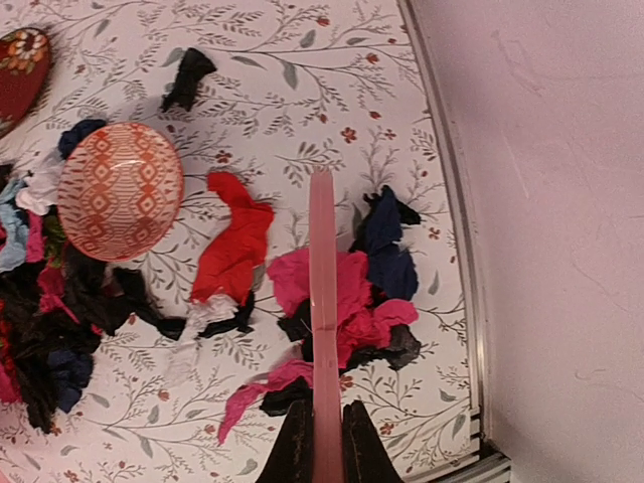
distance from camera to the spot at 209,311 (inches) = 11
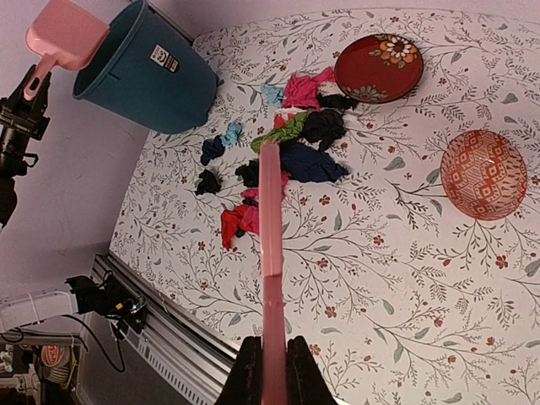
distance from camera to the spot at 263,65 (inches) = 23
